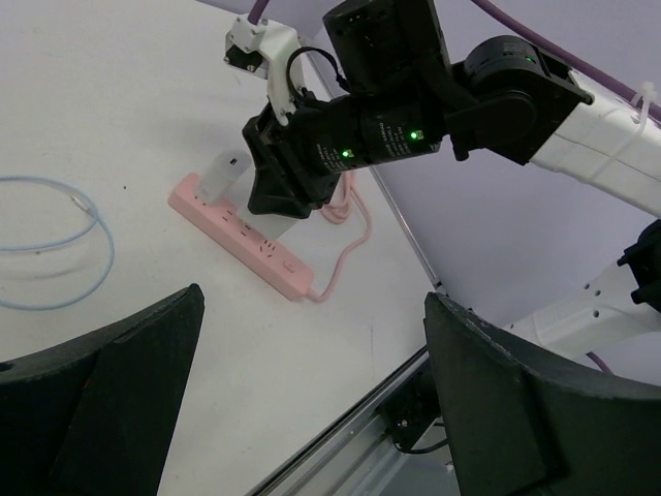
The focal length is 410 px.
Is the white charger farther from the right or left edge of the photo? right
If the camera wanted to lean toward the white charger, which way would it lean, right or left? left
